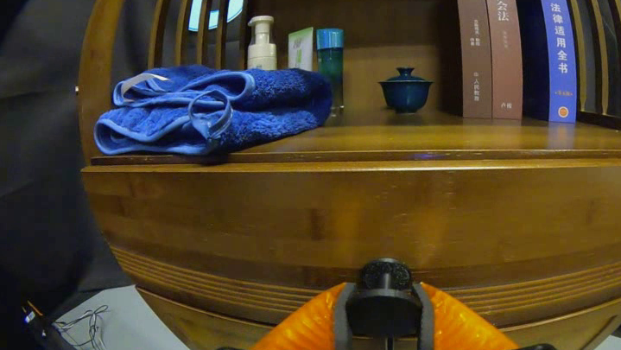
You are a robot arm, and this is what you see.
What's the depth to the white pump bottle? 36.8 centimetres
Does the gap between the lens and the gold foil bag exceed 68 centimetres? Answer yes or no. not found
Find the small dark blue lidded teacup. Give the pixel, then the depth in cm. <406, 90>, 32.4 centimetres
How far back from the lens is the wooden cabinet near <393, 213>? 12.8 centimetres
